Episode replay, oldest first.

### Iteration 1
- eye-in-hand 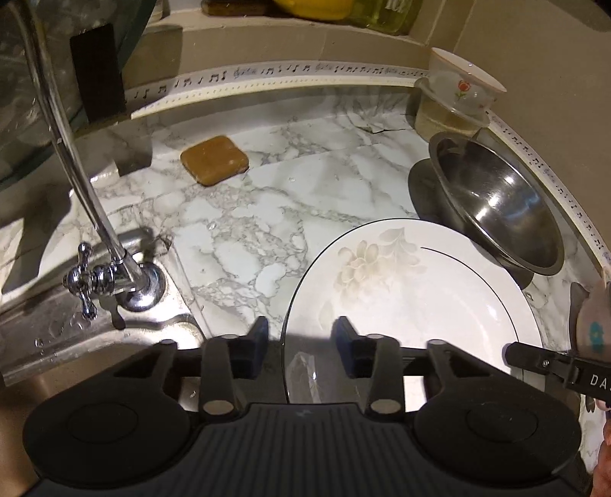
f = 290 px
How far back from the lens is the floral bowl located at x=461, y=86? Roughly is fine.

about 26 cm


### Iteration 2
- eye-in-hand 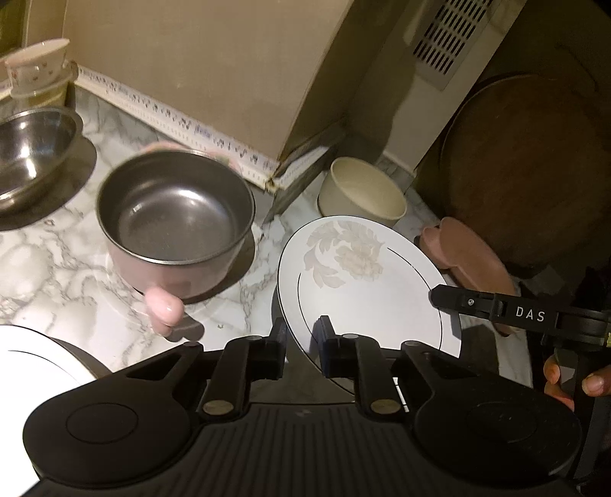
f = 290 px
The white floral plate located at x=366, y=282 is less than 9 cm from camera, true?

no

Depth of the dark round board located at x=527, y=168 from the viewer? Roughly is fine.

about 35 cm

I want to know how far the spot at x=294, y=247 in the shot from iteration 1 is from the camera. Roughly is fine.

about 22 cm

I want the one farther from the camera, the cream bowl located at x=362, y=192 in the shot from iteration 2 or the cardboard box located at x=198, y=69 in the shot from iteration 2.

the cream bowl

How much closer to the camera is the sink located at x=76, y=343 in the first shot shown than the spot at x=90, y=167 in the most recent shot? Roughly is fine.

11 cm

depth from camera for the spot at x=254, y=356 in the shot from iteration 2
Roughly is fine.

about 10 cm

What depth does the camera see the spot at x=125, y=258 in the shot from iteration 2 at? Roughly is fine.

about 16 cm

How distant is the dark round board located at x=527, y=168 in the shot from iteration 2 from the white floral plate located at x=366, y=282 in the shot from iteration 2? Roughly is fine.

about 39 cm

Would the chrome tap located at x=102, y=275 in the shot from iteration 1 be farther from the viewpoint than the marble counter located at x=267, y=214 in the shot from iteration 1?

no

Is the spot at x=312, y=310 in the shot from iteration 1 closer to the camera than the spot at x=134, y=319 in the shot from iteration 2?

yes

